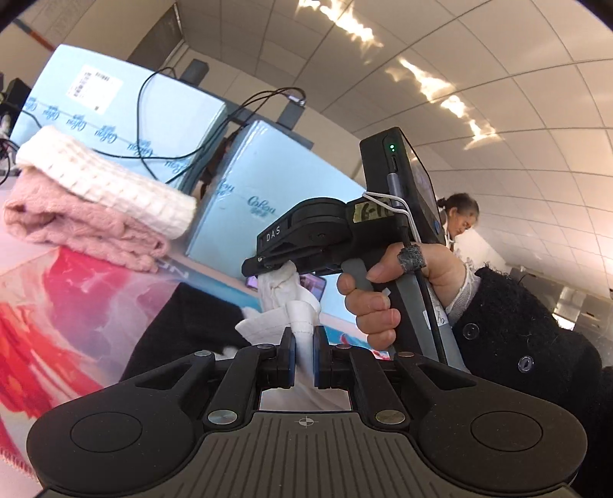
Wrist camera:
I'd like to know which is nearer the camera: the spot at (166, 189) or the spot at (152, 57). the spot at (166, 189)
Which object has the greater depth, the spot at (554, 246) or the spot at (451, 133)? the spot at (554, 246)
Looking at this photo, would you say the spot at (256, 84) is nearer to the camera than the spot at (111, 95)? no
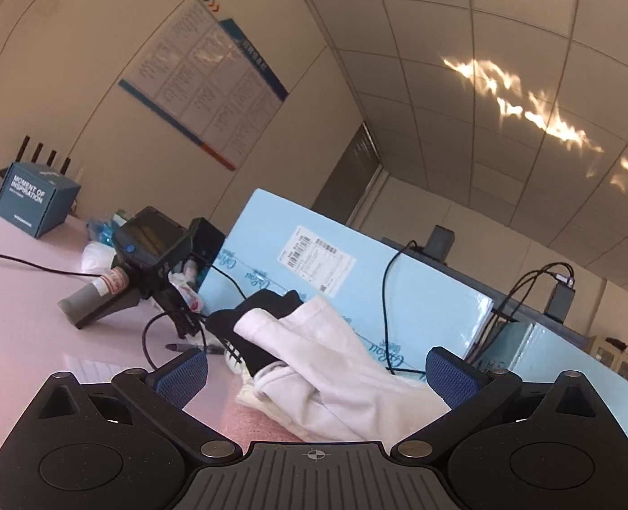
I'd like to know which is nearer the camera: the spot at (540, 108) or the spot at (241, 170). the spot at (540, 108)
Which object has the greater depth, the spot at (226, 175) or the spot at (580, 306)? the spot at (580, 306)
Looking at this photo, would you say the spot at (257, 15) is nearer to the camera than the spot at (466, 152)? yes
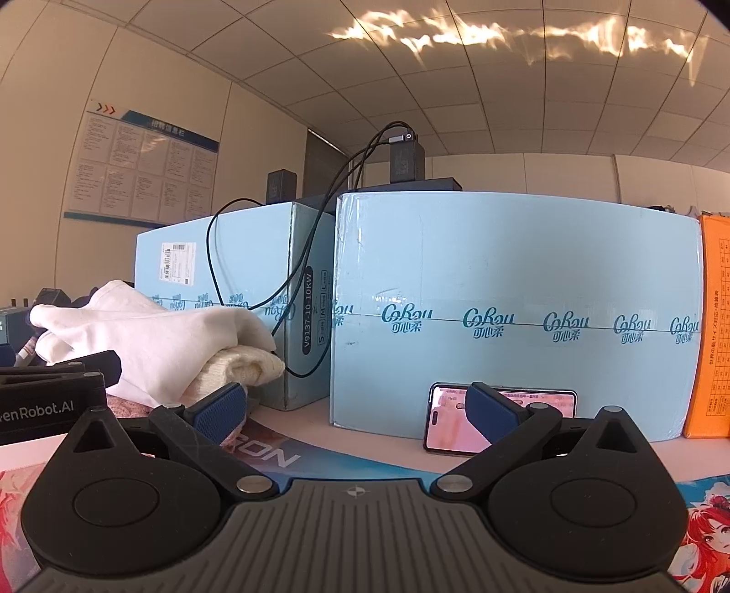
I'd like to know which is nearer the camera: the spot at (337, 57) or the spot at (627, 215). the spot at (627, 215)
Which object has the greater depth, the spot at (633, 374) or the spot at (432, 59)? the spot at (432, 59)
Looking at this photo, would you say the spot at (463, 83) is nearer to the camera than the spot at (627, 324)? no
